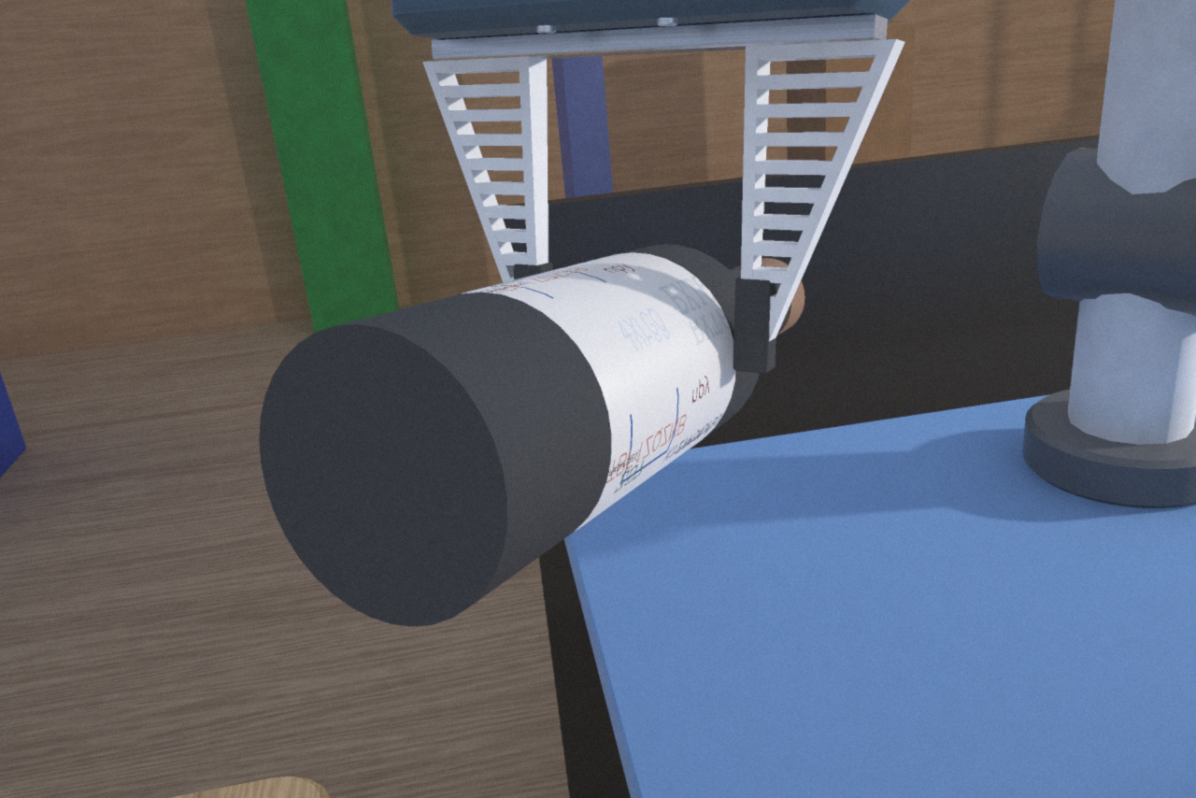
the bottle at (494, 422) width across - 0.06 m
